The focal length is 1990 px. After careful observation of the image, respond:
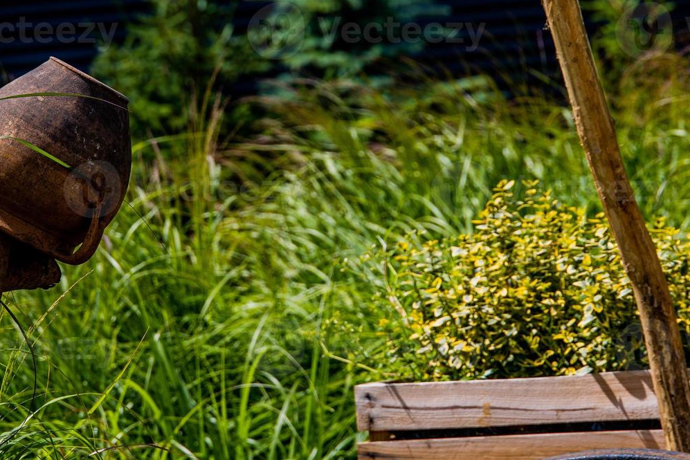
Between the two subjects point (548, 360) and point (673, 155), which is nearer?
point (548, 360)

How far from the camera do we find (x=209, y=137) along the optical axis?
7.94 m

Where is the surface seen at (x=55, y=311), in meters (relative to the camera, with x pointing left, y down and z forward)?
(0.90, 0.25, 6.18)

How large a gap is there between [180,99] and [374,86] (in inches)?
87.6

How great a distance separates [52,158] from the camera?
8.83 ft

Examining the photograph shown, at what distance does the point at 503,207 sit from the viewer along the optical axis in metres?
5.55

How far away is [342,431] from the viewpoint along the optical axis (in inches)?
257

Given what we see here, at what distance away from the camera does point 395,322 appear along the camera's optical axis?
6075mm

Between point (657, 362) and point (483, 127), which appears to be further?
point (483, 127)

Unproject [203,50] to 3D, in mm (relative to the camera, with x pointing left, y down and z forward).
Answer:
(913, -1163, 12824)

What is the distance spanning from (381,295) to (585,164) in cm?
181

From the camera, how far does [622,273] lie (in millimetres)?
5009

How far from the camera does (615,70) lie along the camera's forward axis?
37.2 ft

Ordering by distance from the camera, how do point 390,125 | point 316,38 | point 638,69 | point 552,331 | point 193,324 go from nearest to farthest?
point 552,331 → point 193,324 → point 390,125 → point 638,69 → point 316,38

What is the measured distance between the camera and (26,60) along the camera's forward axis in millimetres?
14325

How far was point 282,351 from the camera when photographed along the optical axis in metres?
6.71

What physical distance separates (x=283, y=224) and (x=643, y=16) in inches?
262

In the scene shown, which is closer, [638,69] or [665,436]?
[665,436]

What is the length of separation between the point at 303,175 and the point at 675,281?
3996mm

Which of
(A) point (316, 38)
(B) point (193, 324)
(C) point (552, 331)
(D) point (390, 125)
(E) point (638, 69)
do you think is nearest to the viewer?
(C) point (552, 331)

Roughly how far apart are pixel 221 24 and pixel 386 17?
119cm

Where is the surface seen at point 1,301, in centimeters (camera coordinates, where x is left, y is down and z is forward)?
(50, 10, 289)

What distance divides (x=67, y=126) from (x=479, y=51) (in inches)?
466
